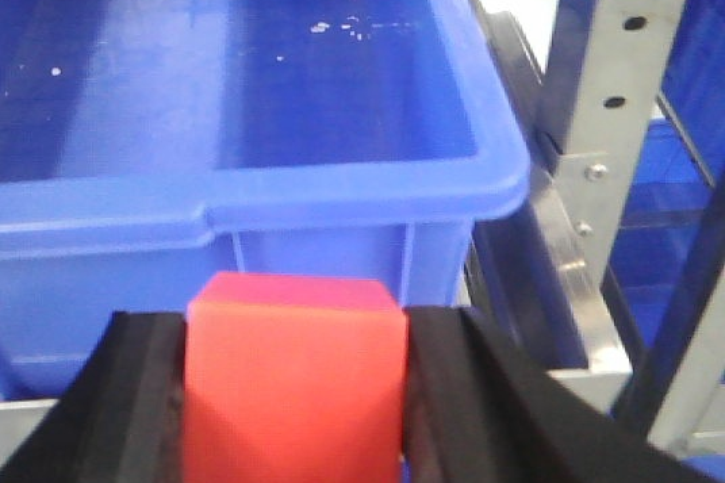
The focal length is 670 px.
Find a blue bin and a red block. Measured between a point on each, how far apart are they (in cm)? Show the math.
Blue bin: pixel (139, 84), depth ≈ 55.7 cm
Red block: pixel (296, 361), depth ≈ 9.8 cm
Difference across the image ≈ 16.2 cm
Depth difference = 55.7 - 9.8 = 45.9 cm
Total distance = √(difference across the image² + depth difference²) = √(16.2² + 45.9²) = 48.7 cm
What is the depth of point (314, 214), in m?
0.238
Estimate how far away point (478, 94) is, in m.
0.266
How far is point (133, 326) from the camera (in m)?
0.105
